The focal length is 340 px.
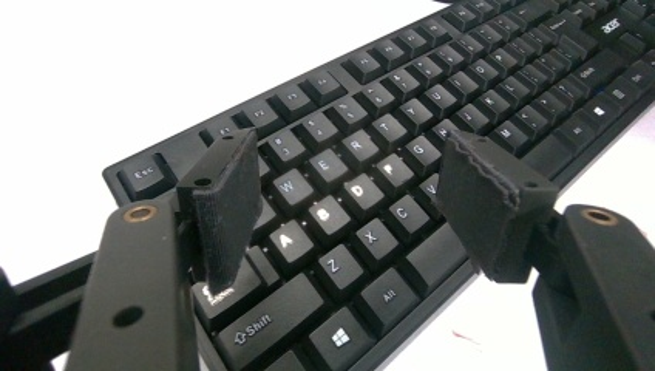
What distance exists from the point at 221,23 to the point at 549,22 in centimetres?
21.6

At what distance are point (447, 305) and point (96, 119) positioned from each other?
192mm

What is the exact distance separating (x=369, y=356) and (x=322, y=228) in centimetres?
4.9

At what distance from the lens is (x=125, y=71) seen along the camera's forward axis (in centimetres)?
18.8

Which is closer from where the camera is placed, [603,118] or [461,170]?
[461,170]

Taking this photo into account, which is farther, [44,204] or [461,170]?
[44,204]

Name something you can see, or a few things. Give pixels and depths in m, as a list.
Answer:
- keyboard (431, 116): 0.168 m

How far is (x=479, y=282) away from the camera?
0.493 feet

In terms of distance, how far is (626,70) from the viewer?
208 mm

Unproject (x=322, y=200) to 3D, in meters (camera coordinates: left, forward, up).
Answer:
(0.002, 0.140, -0.006)

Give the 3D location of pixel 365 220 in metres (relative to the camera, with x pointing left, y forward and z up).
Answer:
(-0.016, 0.142, -0.015)

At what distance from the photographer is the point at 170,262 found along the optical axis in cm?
6.3

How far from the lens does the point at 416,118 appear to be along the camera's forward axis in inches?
6.56

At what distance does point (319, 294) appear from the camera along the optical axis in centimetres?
12.2

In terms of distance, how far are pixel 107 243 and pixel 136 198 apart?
2.94 inches

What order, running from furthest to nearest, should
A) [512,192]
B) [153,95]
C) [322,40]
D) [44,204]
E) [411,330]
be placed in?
[322,40] → [153,95] → [44,204] → [411,330] → [512,192]

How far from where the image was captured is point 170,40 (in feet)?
0.671

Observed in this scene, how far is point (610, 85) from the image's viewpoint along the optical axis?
0.649ft
